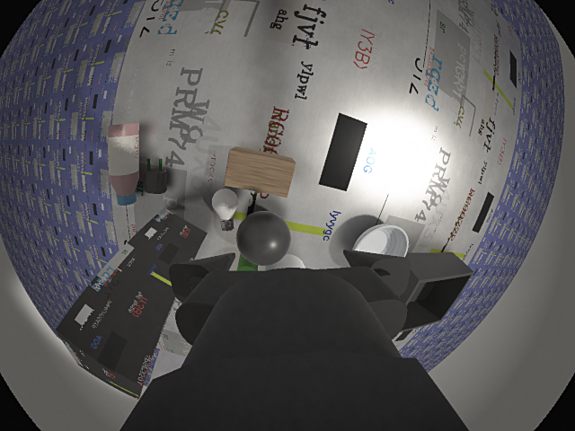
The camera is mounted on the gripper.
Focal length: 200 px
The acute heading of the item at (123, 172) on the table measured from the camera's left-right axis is 81°.
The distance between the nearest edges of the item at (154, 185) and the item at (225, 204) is 6.8 centimetres.
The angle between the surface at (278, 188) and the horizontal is 0°.
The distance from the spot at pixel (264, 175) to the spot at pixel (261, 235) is 6.3 centimetres.
